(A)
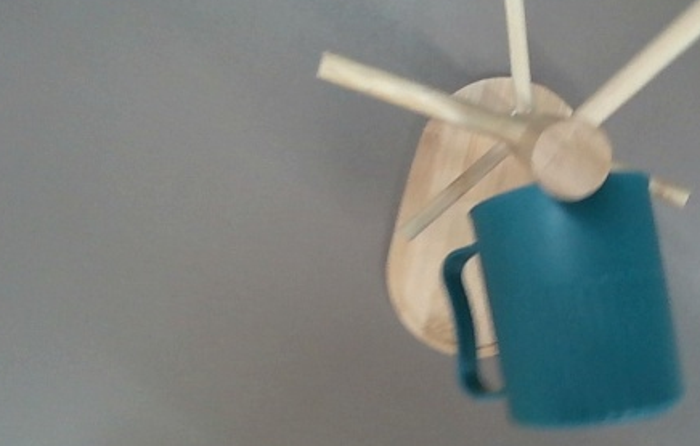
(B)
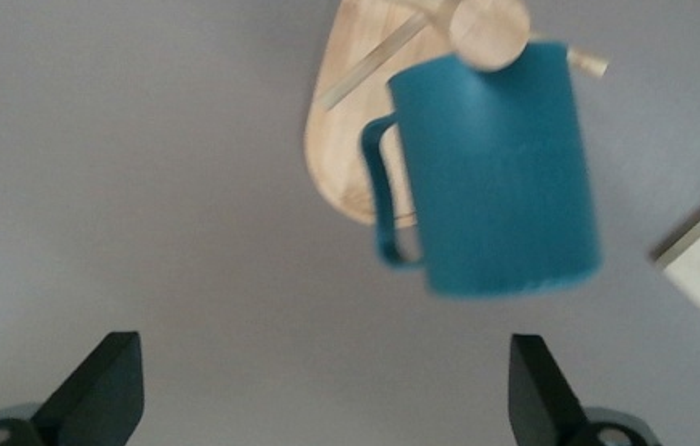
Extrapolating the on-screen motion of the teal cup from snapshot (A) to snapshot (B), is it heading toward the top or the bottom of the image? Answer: the top
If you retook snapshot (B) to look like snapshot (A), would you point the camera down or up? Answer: up
